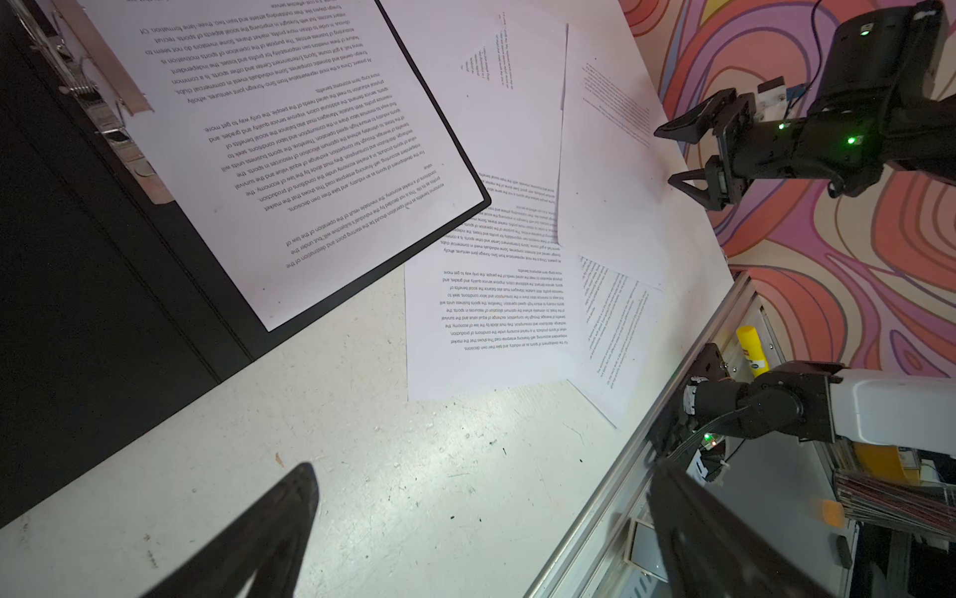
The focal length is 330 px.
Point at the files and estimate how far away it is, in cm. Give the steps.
Pixel: (289, 155)
Endpoints: (160, 175), (396, 36)
Span in pixels = sqrt((396 - 160)^2 + (175 - 36)^2) = 274 px
Physical span: about 21.7 cm
Distance = focal length * physical span / span in pixels = 330 * 21.7 / 274 = 26.1 cm
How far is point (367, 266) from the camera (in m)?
0.26
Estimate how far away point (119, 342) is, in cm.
18.3
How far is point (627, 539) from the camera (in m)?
0.34
